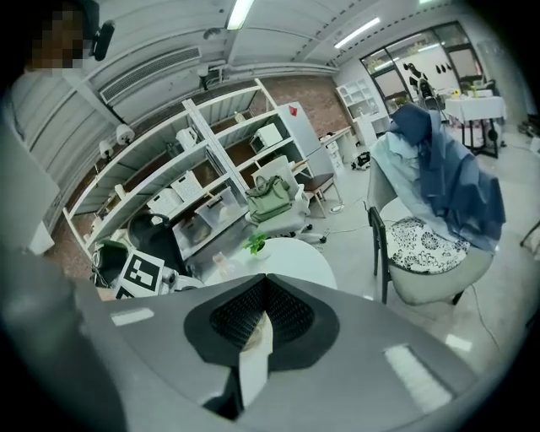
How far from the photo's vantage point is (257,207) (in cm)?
121.9

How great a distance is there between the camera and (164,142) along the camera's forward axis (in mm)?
1200

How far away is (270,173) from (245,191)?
33.7 cm

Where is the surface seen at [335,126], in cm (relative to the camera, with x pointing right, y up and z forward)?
(176.6, 229.9, 279.4)

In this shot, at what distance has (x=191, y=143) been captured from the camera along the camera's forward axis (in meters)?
1.116

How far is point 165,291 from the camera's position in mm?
151

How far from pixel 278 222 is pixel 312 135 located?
1.574 m

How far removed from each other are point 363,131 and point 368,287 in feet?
12.611

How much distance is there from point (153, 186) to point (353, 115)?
492.3 cm

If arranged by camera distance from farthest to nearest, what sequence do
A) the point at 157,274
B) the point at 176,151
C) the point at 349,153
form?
the point at 349,153
the point at 176,151
the point at 157,274

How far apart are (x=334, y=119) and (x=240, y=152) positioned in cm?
289.5

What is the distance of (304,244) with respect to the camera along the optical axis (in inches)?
14.30

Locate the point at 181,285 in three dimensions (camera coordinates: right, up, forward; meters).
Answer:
(-0.160, -0.133, 0.189)

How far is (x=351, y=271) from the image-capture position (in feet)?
2.586

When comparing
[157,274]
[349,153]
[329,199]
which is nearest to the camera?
[157,274]

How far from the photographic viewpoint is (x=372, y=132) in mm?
2532

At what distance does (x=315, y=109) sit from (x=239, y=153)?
2.333 m

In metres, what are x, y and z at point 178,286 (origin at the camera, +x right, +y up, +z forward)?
(-0.164, -0.133, 0.184)

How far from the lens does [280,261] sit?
1.183 ft

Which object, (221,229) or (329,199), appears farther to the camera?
(329,199)

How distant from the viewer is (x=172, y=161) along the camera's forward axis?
3.302 feet

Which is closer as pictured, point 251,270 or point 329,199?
point 251,270
